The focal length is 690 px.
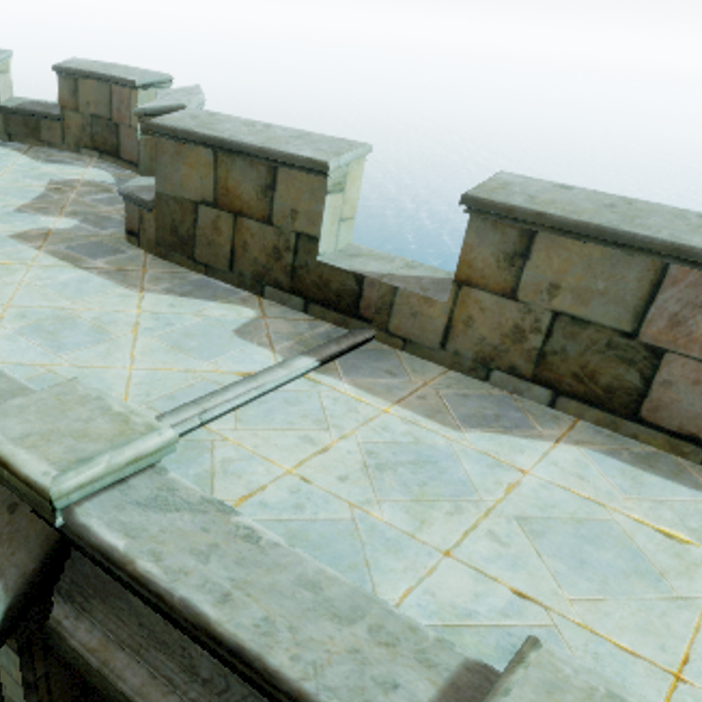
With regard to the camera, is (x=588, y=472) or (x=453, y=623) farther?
(x=588, y=472)

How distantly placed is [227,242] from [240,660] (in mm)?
5261

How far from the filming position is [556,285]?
225 inches

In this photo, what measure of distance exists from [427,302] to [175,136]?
10.9 ft

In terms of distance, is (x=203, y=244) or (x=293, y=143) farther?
(x=203, y=244)

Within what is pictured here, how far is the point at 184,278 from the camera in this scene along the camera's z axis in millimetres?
7583

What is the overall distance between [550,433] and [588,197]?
183 centimetres

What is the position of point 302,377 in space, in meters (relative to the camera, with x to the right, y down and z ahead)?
(-0.43, 0.25, 5.79)

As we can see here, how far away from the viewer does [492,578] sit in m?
3.86

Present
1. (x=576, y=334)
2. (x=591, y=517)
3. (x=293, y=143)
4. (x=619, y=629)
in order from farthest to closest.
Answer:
(x=293, y=143)
(x=576, y=334)
(x=591, y=517)
(x=619, y=629)

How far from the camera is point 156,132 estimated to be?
7.60m

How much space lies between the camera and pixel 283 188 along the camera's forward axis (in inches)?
271

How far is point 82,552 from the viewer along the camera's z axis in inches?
141

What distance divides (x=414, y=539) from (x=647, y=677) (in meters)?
1.32

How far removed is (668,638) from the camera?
3672mm

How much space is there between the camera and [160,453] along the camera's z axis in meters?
3.95

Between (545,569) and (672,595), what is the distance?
0.68 metres

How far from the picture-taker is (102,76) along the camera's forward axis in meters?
12.1

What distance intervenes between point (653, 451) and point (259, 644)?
3770 millimetres

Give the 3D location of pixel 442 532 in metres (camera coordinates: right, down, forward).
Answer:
(0.53, 1.11, 4.16)

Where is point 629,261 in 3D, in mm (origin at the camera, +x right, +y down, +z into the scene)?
(1917, -581, 5401)

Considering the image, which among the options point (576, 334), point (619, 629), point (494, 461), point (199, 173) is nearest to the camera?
point (619, 629)

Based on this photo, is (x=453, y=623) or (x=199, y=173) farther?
(x=199, y=173)
